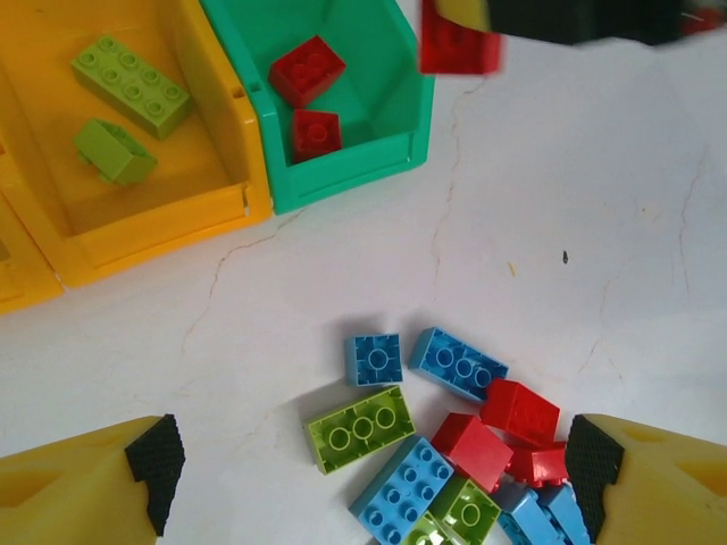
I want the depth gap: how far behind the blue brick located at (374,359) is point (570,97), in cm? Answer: 14.3 centimetres
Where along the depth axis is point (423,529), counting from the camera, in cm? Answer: 28.3 centimetres
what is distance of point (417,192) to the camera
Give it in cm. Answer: 35.3 centimetres
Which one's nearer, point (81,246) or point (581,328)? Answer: point (81,246)
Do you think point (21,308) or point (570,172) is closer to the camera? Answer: point (21,308)
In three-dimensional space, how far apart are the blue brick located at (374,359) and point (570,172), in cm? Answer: 26.6 centimetres
